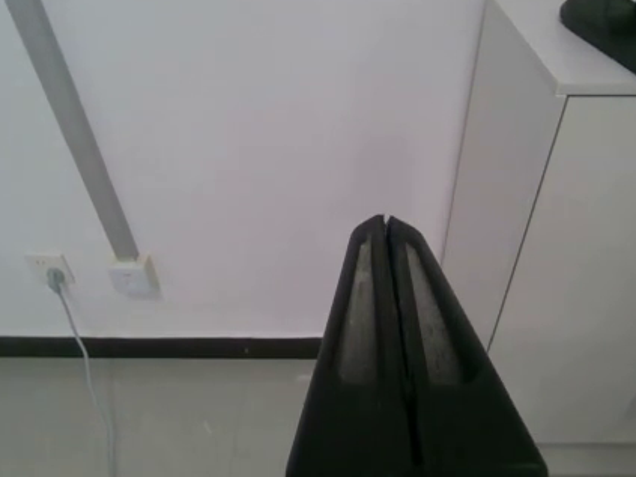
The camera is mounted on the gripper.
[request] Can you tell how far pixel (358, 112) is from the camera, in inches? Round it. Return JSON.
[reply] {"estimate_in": 26}
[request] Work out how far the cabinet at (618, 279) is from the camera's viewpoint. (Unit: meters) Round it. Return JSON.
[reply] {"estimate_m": 0.49}
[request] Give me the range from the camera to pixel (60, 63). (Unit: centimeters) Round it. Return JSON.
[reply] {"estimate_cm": 63}
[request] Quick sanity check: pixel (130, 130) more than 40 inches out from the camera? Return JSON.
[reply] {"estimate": false}
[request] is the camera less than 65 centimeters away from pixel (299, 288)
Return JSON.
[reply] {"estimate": false}
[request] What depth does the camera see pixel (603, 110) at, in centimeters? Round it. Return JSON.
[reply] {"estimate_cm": 37}
